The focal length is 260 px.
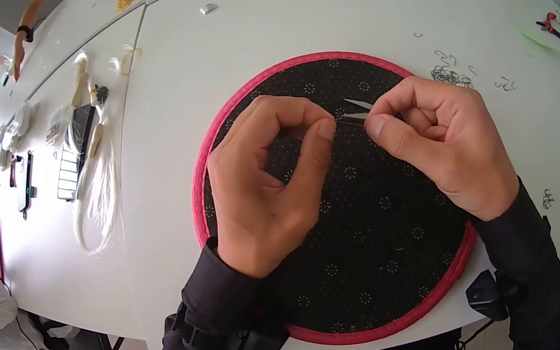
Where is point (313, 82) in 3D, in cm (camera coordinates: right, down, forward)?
(3.4, -9.9, 26.0)

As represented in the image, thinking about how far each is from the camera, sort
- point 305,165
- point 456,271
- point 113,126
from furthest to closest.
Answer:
point 113,126 → point 456,271 → point 305,165

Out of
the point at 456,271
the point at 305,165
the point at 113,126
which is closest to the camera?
the point at 305,165

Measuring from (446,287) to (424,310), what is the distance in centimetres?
3.1

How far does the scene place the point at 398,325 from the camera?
19.6 cm

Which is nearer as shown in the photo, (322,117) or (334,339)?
(322,117)

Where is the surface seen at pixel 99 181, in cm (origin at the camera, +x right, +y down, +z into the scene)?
(-26.8, 0.2, 31.5)

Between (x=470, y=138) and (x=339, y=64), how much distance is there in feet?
0.561

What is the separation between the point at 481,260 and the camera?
19.2cm

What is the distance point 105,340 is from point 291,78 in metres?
1.072

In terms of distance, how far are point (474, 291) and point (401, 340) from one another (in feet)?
0.293

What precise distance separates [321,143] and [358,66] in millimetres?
149

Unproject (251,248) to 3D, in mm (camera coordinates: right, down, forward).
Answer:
(-18, 47, 159)

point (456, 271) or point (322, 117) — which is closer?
point (322, 117)

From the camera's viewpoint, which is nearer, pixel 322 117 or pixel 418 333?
pixel 322 117

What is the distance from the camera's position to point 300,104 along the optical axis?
155 millimetres

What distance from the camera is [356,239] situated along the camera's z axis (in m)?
0.224

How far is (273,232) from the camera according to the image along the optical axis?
0.511 ft

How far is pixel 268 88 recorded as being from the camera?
0.879ft

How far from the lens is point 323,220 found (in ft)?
0.767

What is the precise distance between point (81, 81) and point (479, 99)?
589 millimetres

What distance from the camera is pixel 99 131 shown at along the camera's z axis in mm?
330

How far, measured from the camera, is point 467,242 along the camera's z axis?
0.198 meters
